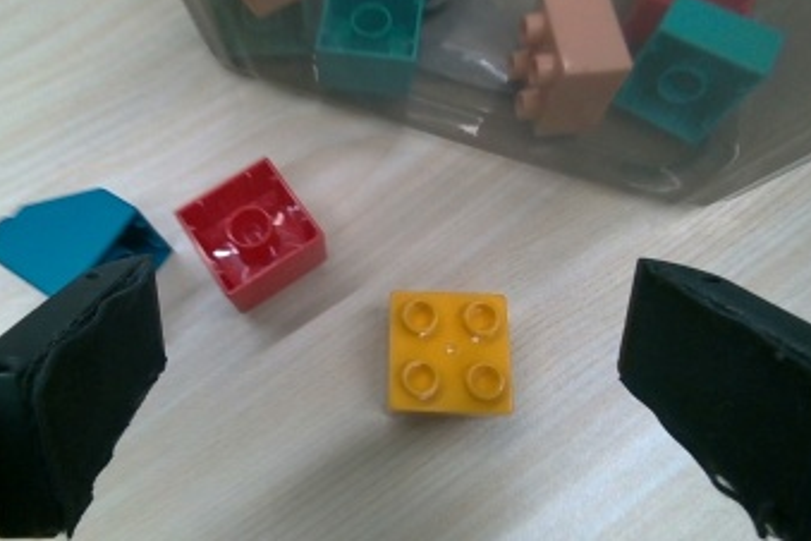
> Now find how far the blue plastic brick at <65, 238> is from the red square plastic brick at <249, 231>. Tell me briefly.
Best guess: 5.0 cm.
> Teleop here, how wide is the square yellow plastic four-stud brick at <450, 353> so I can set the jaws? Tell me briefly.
Somewhere near 3.2 cm.
